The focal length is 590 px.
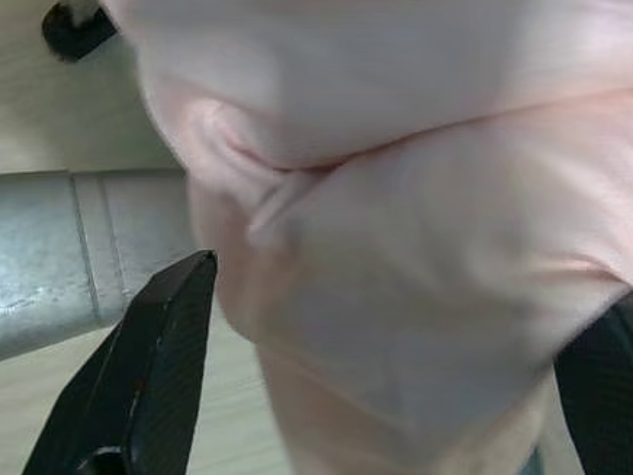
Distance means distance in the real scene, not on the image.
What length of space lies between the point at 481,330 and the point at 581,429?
0.021m

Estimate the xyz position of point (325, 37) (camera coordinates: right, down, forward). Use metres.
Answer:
(0.002, -0.032, 0.090)

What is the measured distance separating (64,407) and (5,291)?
0.599 ft

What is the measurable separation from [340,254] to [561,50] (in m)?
0.048

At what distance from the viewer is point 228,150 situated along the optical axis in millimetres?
115

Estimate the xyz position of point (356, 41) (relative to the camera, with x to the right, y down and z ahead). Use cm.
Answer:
(0.6, -3.1, 8.9)

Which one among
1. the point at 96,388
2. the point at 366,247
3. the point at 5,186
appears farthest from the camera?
the point at 5,186

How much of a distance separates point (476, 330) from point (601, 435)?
0.023 meters

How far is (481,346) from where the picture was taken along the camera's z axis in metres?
0.090

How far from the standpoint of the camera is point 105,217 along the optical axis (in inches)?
9.63

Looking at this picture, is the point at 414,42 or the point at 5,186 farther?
the point at 5,186

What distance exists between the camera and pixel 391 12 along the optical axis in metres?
0.085

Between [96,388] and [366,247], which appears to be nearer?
[96,388]

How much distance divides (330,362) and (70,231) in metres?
0.168

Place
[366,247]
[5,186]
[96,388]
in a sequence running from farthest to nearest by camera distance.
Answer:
1. [5,186]
2. [366,247]
3. [96,388]

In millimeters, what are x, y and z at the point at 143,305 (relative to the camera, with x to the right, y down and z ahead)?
(-26, 10, 88)

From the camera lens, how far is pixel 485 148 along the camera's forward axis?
0.291 ft

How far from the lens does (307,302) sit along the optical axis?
0.112 m

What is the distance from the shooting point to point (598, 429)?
86 millimetres

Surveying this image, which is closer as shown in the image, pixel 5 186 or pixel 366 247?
pixel 366 247

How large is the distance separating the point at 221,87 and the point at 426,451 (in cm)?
7.4

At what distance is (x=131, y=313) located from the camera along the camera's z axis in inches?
3.42

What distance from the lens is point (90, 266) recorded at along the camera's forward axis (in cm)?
24.2
